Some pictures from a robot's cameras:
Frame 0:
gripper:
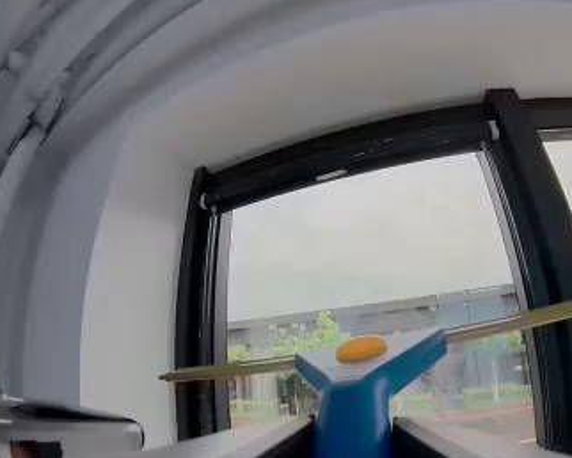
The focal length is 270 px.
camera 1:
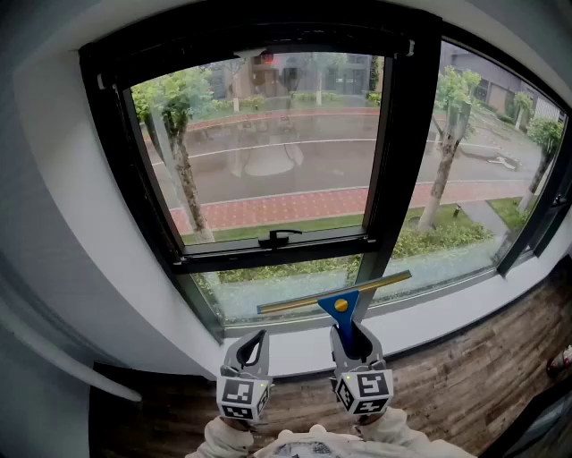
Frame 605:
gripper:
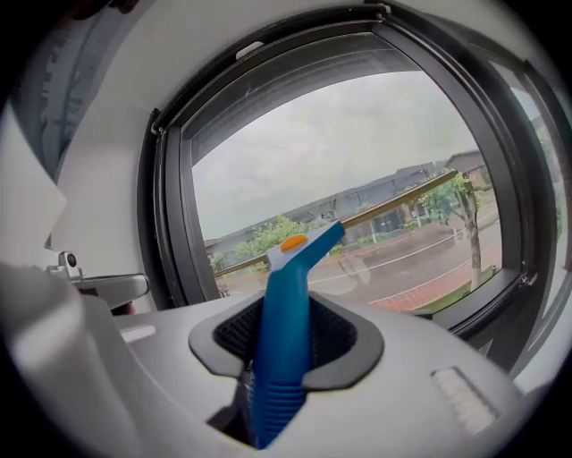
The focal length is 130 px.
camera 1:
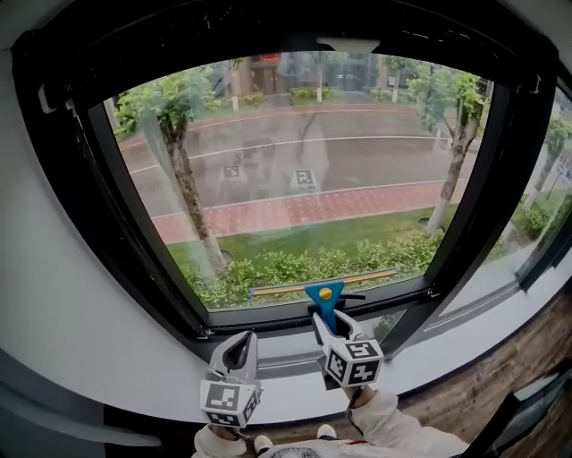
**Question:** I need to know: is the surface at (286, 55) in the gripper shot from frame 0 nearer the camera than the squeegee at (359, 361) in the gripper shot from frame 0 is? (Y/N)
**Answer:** N

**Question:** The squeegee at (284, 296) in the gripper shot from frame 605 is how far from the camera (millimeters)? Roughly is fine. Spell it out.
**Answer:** Seventy-eight millimetres

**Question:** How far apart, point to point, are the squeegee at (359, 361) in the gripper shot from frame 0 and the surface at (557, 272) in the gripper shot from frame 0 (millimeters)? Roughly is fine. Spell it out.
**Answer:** Five hundred four millimetres

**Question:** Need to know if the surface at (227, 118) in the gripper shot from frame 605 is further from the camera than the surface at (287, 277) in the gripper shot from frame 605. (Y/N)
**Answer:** Y

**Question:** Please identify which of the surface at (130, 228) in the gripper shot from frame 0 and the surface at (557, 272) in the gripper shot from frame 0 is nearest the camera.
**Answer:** The surface at (557, 272) in the gripper shot from frame 0

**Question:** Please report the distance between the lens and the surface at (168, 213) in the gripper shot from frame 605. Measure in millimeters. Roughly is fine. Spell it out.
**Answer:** Two hundred ninety-nine millimetres

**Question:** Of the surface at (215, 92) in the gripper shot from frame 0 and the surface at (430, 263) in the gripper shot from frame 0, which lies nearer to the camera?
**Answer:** The surface at (430, 263) in the gripper shot from frame 0

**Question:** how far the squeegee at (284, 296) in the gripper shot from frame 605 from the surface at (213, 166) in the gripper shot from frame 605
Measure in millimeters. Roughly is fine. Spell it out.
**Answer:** Four hundred four millimetres

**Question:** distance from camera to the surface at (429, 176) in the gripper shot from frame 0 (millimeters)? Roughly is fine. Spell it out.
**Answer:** Six hundred sixty-three millimetres

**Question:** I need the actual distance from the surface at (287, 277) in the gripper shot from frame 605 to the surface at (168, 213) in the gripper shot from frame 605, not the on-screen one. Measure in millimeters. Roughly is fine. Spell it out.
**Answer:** Four hundred three millimetres

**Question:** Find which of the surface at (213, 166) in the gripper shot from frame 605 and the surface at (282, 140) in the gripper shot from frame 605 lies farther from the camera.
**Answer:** The surface at (213, 166) in the gripper shot from frame 605

